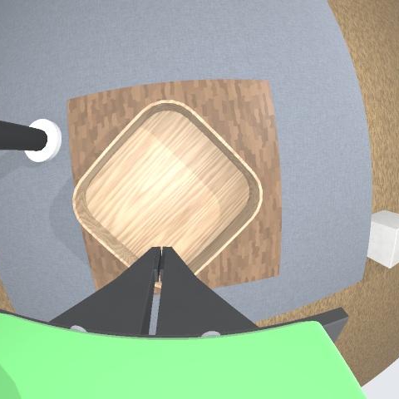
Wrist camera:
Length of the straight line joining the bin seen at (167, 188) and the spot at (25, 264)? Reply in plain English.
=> Looks like 402 millimetres.
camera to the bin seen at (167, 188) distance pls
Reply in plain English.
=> Roughly 405 millimetres.
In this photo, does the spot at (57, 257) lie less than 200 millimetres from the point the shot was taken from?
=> no
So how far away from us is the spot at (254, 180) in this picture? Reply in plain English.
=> About 385 millimetres from the camera.
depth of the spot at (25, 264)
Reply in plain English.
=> The camera is 387 millimetres from the spot at (25, 264).
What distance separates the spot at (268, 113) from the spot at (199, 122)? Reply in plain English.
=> It's about 166 millimetres.
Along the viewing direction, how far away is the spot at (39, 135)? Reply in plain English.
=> That's 308 millimetres.
